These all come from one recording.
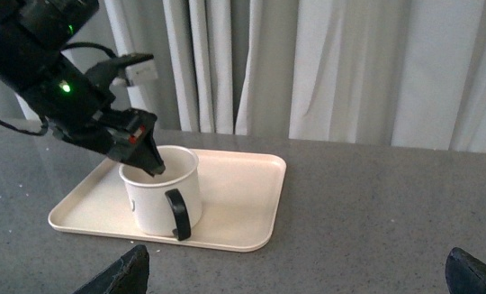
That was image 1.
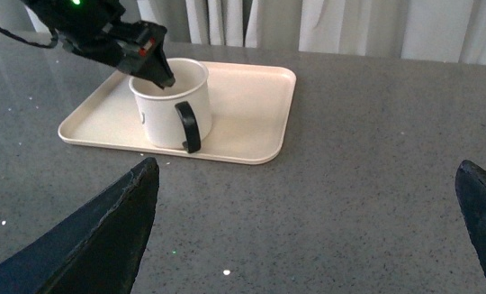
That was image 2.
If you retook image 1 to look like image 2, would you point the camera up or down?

down

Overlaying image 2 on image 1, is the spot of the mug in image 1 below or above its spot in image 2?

below

